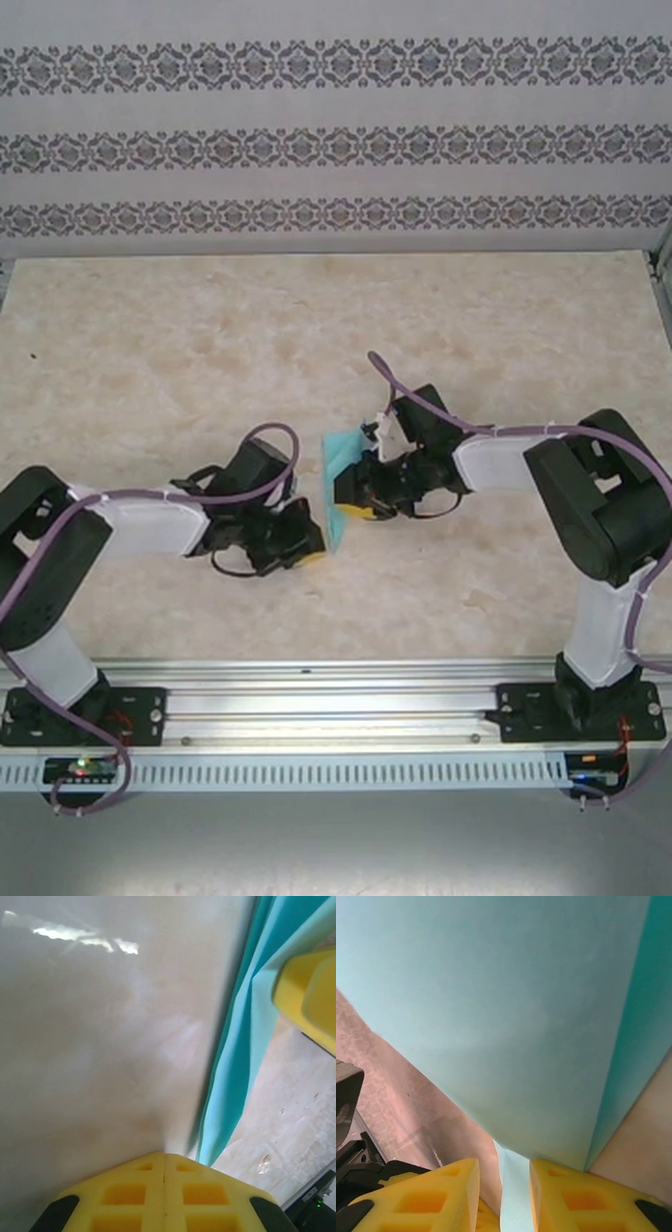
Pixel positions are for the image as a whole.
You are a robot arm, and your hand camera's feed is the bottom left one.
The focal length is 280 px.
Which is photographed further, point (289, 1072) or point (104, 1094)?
point (289, 1072)

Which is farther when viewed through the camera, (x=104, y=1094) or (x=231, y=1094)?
(x=231, y=1094)

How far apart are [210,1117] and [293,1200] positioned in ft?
1.006

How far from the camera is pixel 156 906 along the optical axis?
5.3cm

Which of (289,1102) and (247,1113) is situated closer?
(247,1113)

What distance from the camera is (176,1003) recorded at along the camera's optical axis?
6.8 cm

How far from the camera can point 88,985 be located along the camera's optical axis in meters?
0.051

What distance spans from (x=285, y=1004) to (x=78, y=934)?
62mm

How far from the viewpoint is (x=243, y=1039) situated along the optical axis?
0.291 ft

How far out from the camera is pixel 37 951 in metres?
0.044

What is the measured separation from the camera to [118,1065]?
0.213 ft

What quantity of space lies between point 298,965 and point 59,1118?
0.245 ft

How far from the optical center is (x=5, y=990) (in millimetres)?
43

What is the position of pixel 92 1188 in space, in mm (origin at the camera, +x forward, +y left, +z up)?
(66, 18, -30)

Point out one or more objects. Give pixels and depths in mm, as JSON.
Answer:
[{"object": "table", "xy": [69, 1036], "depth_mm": 54}]

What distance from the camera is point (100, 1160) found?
76mm

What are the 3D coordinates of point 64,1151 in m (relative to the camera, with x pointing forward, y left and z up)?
(0.066, 0.025, -0.021)

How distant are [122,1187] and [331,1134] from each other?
295 millimetres
